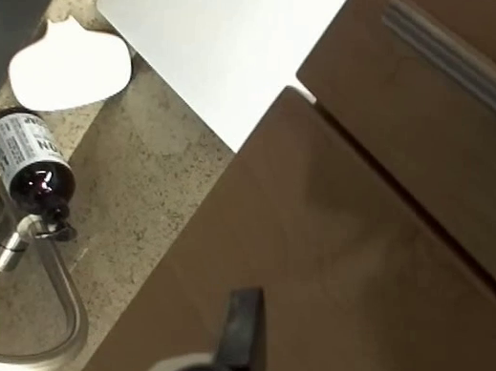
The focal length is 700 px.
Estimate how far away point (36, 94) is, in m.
0.833
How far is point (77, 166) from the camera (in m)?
0.923
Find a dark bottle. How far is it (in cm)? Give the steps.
Position in the image: (37, 175)
Endpoints: (7, 189), (64, 158)
Size in the image = √((64 − 7)² + (189 − 158)²) = 65 px
True size ≈ 7.1 cm
Depth = focal length × true size ÷ size in the image = 700 × 7.1 ÷ 65 = 76.5 cm
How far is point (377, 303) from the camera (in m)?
0.238
